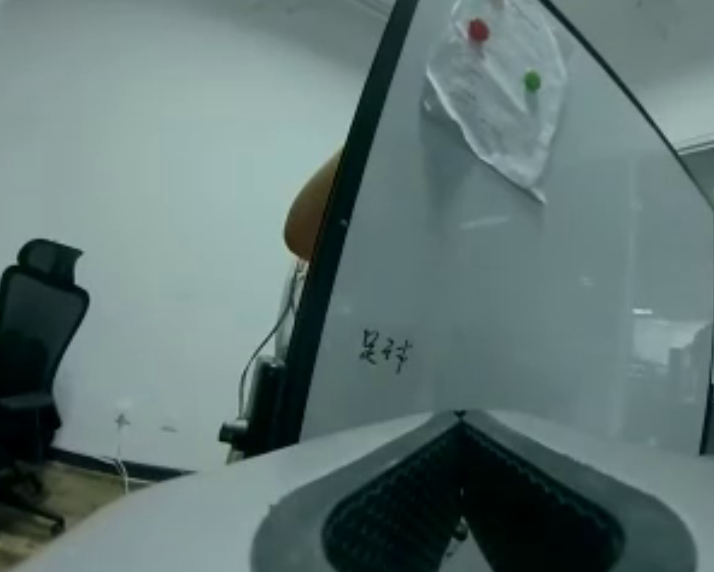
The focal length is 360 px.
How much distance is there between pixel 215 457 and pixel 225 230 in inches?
52.56

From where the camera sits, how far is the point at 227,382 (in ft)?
7.196

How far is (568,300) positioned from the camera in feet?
1.359

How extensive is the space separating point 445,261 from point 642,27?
2783 mm

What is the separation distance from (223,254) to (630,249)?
2057mm

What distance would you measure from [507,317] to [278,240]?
6.594 ft

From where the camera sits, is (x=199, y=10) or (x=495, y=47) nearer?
(x=495, y=47)

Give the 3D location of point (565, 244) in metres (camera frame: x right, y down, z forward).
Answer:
(0.264, -0.049, 0.410)

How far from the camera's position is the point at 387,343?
0.309 metres

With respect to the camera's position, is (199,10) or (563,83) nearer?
(563,83)

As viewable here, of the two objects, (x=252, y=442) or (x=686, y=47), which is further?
(x=686, y=47)

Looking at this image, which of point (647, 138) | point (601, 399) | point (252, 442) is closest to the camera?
point (252, 442)

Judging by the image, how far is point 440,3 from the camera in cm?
31.9

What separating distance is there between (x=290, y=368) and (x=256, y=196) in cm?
207.0

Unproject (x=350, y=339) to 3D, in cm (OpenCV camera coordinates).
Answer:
(-0.5, 4.2, 29.6)

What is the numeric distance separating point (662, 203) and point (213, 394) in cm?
231.1

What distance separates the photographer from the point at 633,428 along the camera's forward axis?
511mm

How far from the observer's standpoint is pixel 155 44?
185.2cm

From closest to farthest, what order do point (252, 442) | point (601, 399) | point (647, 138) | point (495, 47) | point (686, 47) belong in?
1. point (252, 442)
2. point (495, 47)
3. point (601, 399)
4. point (647, 138)
5. point (686, 47)

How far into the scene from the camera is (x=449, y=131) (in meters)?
0.329

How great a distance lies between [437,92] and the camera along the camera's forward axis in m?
0.314

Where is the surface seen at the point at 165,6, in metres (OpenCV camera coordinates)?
(-1.277, -1.609, 1.831)

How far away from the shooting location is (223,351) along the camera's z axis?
7.138 feet
